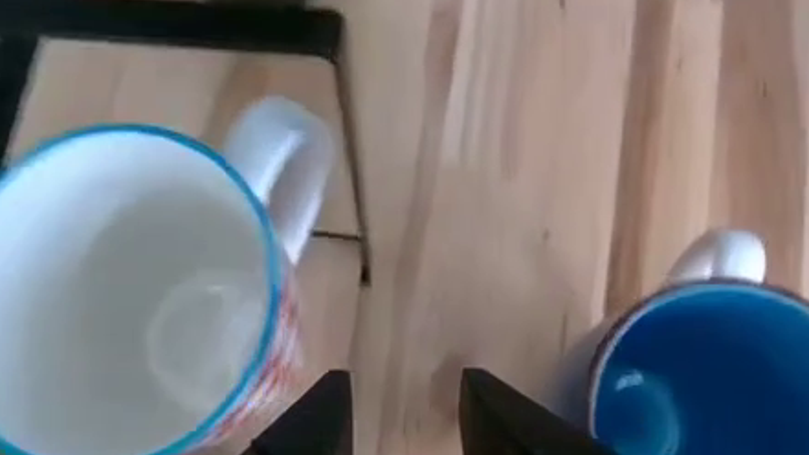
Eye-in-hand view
Before grasping the white handle at x=279, y=147, should you move the gripper right?
=> no
Based on the hand-eye camera, up or down to aim at the white handle at x=279, y=147?
=> up
In gripper-forward terms, how far away is the white handle at x=279, y=147 from the tips?
=> 0.065m
how far to the blue mug from the fingertips
=> 0.178m
